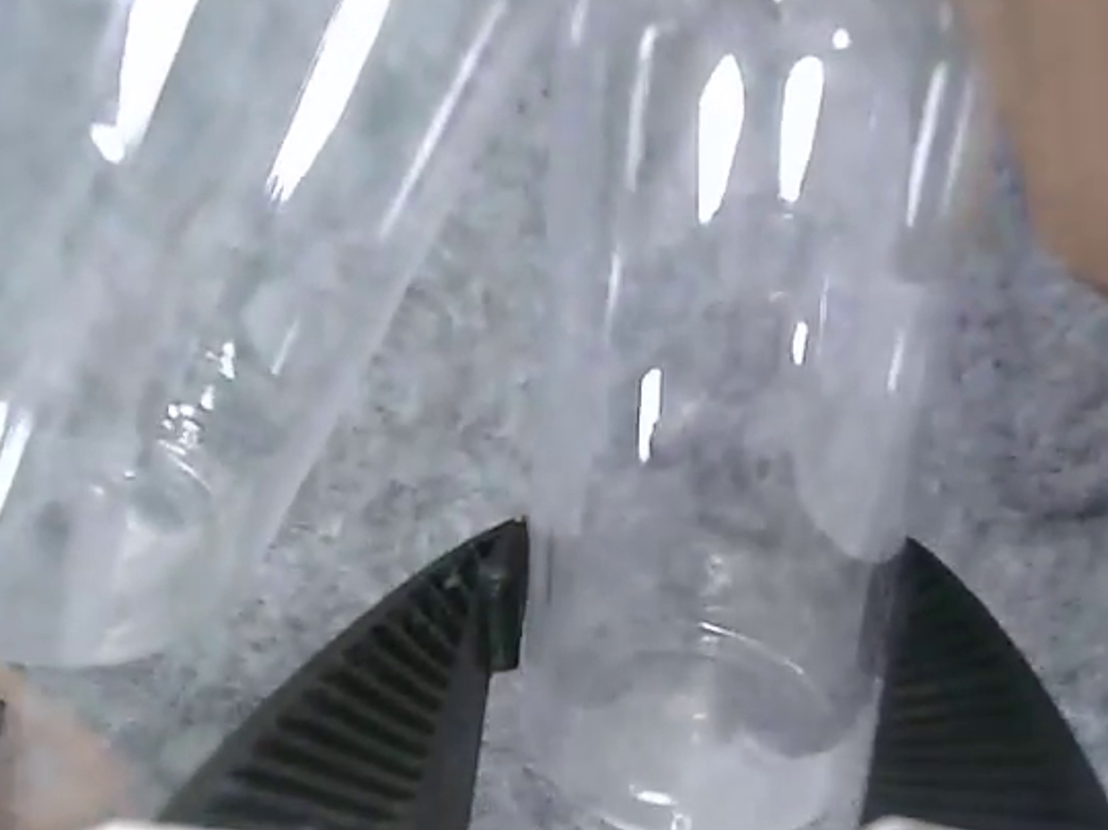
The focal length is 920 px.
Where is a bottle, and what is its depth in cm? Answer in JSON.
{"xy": [765, 97], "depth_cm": 10.5}
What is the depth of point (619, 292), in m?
0.116
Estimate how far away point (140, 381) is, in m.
0.126
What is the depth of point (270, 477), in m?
0.133
